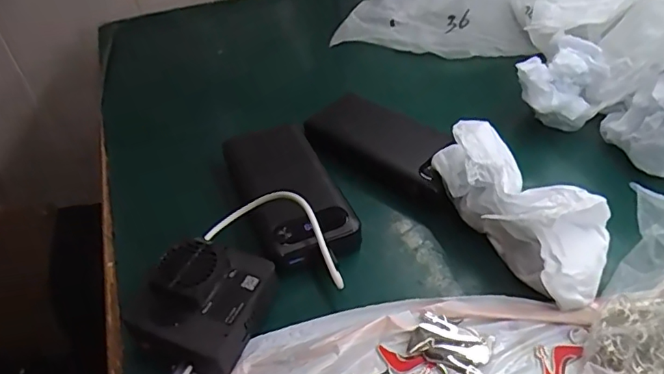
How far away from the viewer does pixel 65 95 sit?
2.853 feet

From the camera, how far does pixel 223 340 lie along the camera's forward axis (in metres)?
0.31

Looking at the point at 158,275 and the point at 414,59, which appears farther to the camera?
the point at 414,59

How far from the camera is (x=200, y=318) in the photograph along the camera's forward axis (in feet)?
1.06

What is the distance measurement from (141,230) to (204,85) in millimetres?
402

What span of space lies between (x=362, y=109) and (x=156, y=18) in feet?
1.52

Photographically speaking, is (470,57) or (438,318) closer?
(438,318)

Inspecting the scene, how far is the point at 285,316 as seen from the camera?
0.35m

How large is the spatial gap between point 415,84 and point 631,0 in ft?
0.77

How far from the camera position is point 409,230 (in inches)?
15.99

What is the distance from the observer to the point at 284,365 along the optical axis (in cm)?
32.3

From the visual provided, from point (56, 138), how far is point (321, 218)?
29.67 inches

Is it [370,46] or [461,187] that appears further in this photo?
[370,46]

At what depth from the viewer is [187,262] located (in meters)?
0.34

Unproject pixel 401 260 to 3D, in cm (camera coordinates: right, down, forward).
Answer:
(5.3, 5.6, 38.8)

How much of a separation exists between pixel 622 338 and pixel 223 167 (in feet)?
2.83

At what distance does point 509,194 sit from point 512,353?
0.333 feet

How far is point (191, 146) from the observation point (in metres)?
0.96

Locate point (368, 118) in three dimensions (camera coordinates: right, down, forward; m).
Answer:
(0.037, -0.069, 0.523)

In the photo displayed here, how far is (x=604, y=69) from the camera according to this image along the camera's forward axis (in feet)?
1.51

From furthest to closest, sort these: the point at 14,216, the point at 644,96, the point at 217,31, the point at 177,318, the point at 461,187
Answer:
the point at 217,31, the point at 14,216, the point at 644,96, the point at 461,187, the point at 177,318

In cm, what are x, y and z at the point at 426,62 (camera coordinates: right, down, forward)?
(11.1, -14.6, 60.8)

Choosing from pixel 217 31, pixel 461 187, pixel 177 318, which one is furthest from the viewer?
pixel 217 31
